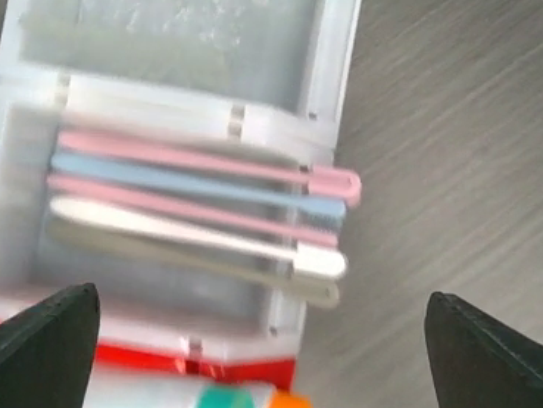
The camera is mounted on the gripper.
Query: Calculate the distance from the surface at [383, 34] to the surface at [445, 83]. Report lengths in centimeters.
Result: 4.9 cm
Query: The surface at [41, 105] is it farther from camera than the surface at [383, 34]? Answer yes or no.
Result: no
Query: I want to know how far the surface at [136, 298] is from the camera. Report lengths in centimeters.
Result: 39.1 cm
